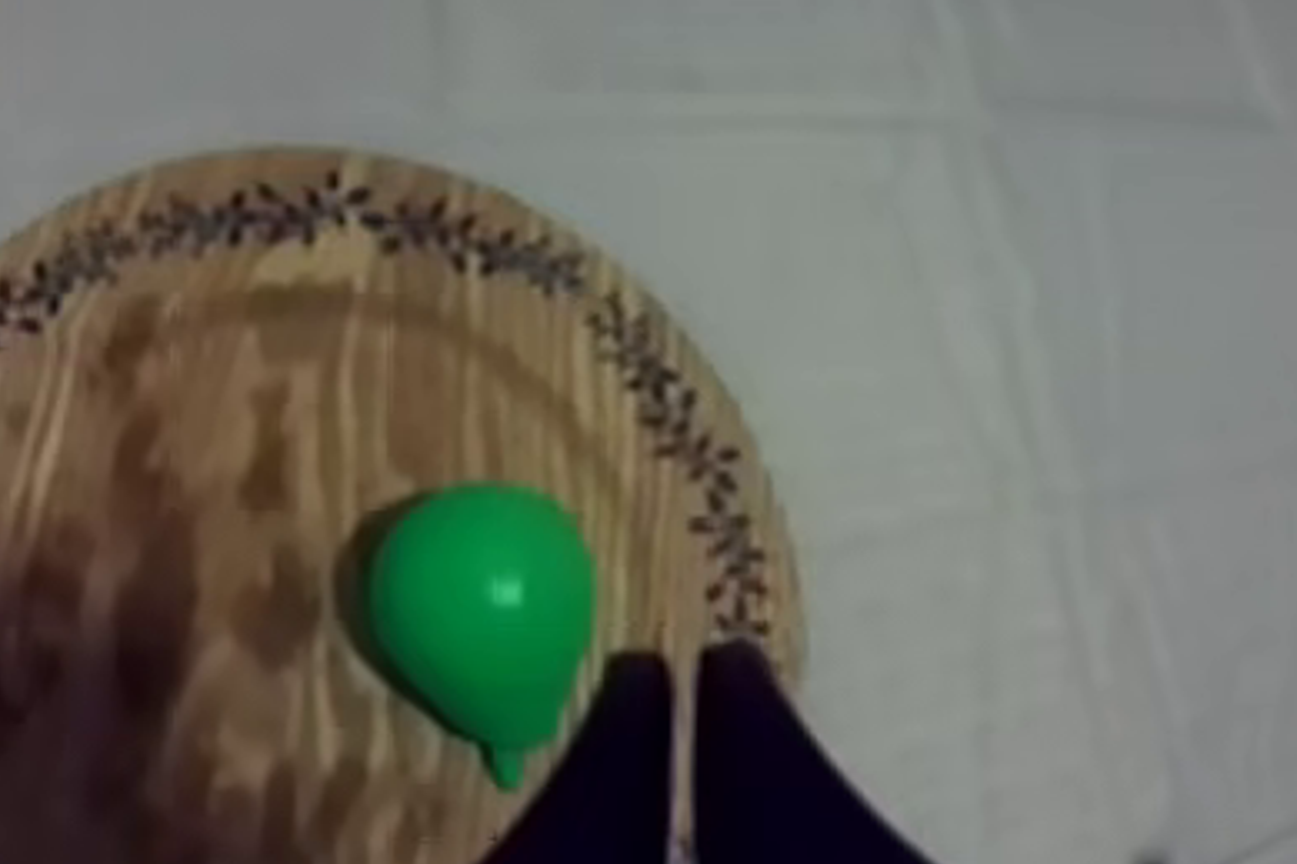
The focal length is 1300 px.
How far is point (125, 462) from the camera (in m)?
0.42
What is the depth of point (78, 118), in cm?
45.5
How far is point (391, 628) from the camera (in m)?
0.40
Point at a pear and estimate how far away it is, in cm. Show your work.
Location: (478, 608)
Edges: (390, 514), (575, 687)
Span in pixels = √((575 − 390)² + (687 − 514)²) = 253 px
Real span ≈ 8.3 cm
Distance = focal length × real span / span in pixels = 1300 × 8.3 / 253 = 42.6 cm
